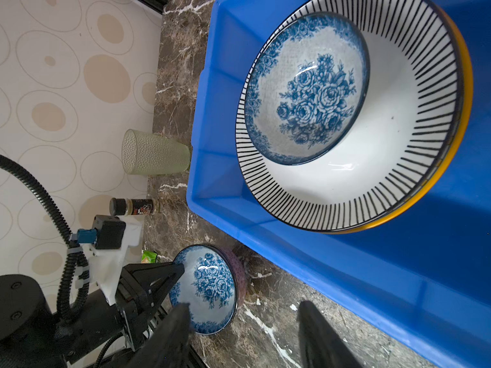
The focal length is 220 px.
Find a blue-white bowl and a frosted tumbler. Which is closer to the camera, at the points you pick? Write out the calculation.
Blue-white bowl: at (307, 88), depth ~ 22.1 cm
Frosted tumbler: at (153, 154), depth ~ 39.7 cm
Compare the depths: 22.1 < 39.7
Closer: blue-white bowl
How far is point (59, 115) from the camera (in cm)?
50.3
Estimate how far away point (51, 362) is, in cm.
21.3
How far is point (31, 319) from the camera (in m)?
0.172
